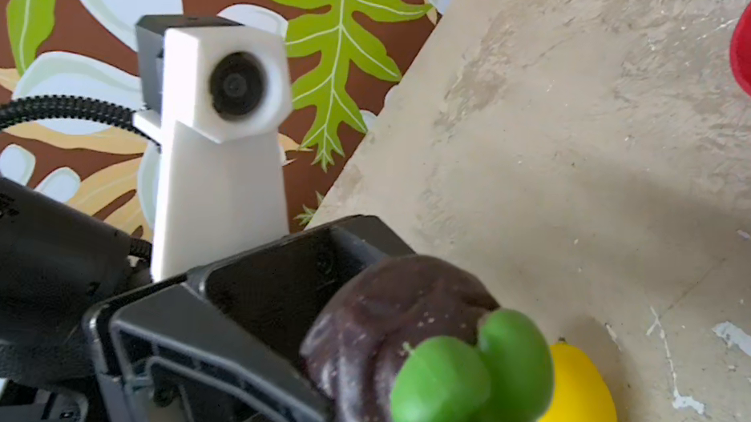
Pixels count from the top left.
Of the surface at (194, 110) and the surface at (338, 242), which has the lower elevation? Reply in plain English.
The one that's lower is the surface at (338, 242).
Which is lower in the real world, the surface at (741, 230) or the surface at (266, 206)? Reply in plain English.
Of the surface at (741, 230) and the surface at (266, 206), the surface at (741, 230) is lower.
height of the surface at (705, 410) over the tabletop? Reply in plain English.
Measured up from the tabletop, the surface at (705, 410) is at 0.0 cm.
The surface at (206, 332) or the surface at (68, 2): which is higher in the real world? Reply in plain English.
Of the surface at (206, 332) and the surface at (68, 2), the surface at (68, 2) is higher.
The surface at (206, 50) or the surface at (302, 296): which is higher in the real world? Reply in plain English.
Of the surface at (206, 50) and the surface at (302, 296), the surface at (206, 50) is higher.
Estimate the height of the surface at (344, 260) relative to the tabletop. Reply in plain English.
Measured up from the tabletop, the surface at (344, 260) is at 18.0 cm.
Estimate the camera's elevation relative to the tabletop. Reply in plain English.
The lens's height over the tabletop is 28.8 cm.
